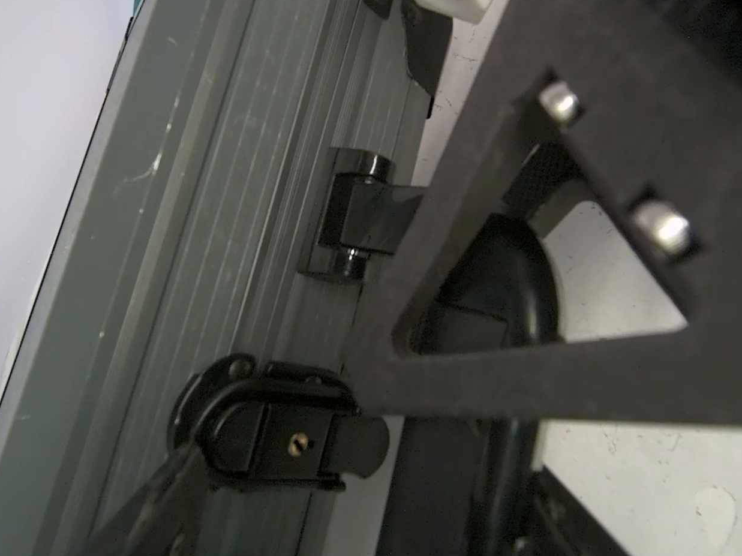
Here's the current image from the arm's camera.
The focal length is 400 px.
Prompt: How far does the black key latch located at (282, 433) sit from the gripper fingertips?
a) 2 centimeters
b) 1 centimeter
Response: a

